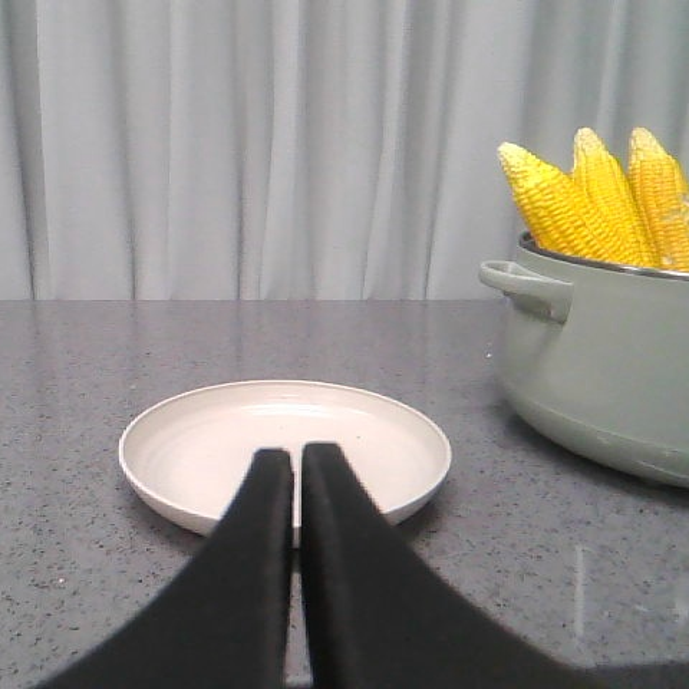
### Which side of the frame should the arm head for if it wants to touch the pot at (x=630, y=365): right or left?
Right.

### Poking the pot at (x=630, y=365) so it moves away from the image's vertical centre line: right or left side?
Left.

